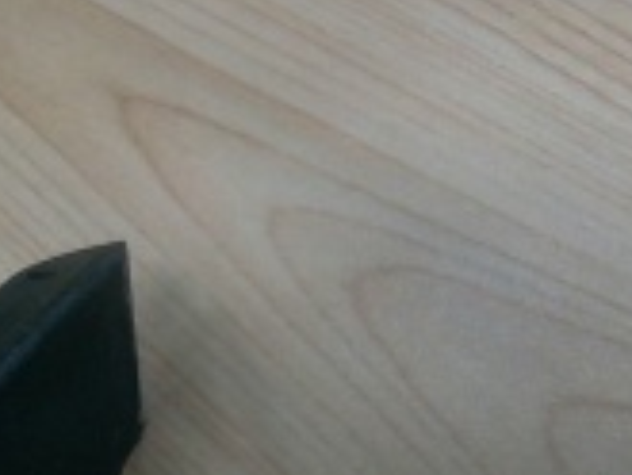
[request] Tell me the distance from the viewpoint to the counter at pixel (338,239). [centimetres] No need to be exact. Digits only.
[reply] 11
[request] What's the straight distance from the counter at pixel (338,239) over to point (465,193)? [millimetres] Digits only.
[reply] 19
